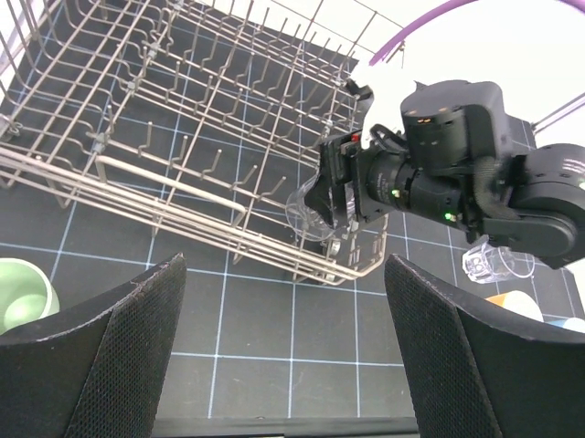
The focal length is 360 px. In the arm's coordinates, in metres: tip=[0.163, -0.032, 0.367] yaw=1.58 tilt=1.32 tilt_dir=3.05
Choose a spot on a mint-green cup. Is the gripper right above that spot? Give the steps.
Mint-green cup: pixel (29, 298)
Going straight down, the gripper lands at: (189, 344)
Error right in the image ≈ -0.185 m
Error up in the image ≈ 0.045 m
Image right, in the arm's axes = (cos(yaw), sin(yaw)) = (cos(1.58), sin(1.58)) = (-0.009, 1.000)
Image up, in the arm's axes = (-sin(yaw), cos(yaw)) = (-1.000, -0.009)
Move = error right · image right + error up · image up = -0.185 · (-0.009, 1.000) + 0.045 · (-1.000, -0.009) = (-0.043, -0.185) m
Target = tip + move = (0.163, -0.032) + (-0.043, -0.185) = (0.120, -0.217) m
Length of the move = √((-0.043)² + (-0.185)²) = 0.190 m
Lined up (within 0.02 m)? 0.190 ≥ 0.02, so no
